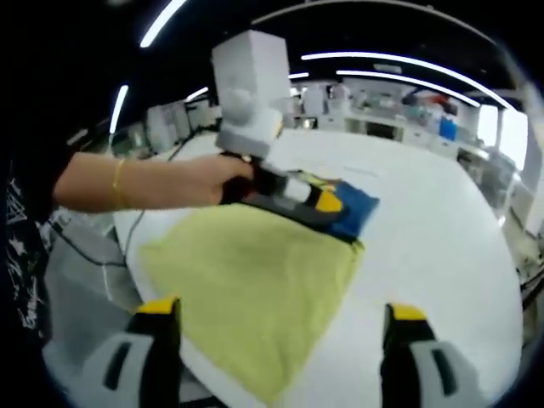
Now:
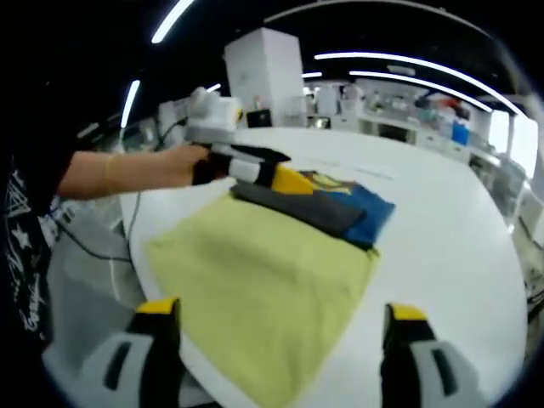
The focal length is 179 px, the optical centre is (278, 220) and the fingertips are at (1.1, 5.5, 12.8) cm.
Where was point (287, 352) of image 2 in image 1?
[277, 345]
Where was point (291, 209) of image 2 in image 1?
[278, 207]
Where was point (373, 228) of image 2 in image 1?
[357, 222]
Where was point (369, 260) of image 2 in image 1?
[353, 253]
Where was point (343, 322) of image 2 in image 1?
[330, 314]
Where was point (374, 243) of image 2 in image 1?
[358, 236]
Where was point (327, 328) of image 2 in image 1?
[315, 320]
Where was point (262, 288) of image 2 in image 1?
[254, 285]
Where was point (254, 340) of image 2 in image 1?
[248, 335]
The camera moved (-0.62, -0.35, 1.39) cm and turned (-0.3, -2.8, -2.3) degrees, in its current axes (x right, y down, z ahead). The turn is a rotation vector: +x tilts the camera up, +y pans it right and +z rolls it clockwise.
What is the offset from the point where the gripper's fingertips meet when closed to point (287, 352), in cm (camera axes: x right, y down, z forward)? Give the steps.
Same point in image 1: (277, 345)
Lens distortion: too large to triangulate
Estimated depth ≈ 14.4 cm
Right of the camera ≈ 0.9 cm
Down from the camera ≈ 13.3 cm
From the fingertips = (right, down, depth) − fingertips = (0.9, 13.3, 14.4) − (1.1, 5.5, 12.8) = (-0.2, 7.8, 1.6) cm
Is that point where the fingertips would close? no
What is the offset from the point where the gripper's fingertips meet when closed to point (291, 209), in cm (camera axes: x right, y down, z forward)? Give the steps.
Same point in image 1: (278, 207)
Lens distortion: small
With the camera's turn undone = (278, 207) rotated by (0.3, 2.8, 2.3) degrees = (287, 206)
Parallax in x = 287 − 291 = -4 px, too small to triangulate
Estimated depth ≈ 33.4 cm
Right of the camera = (x − centre x) × depth ÷ focal length = (291 − 278) × 33.4 ÷ 179 = 2.4 cm
Down from the camera = (y − centre y) × depth ÷ focal length = (209 − 220) × 33.4 ÷ 179 = -2.1 cm
From the fingertips = (right, down, depth) − fingertips = (2.4, -2.1, 33.4) − (1.1, 5.5, 12.8) = (1.3, -7.6, 20.6) cm
Is that point where the fingertips would close? no
